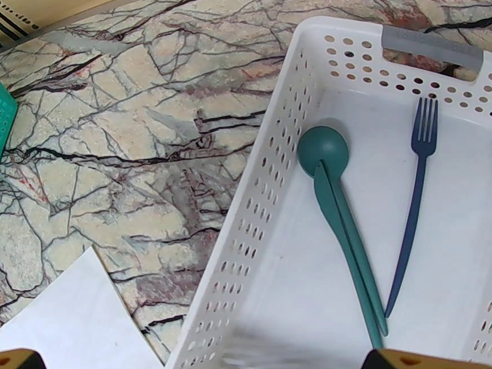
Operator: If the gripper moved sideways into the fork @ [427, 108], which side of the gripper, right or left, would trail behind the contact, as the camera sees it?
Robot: Left.
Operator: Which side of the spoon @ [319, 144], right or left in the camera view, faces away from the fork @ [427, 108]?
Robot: Left.
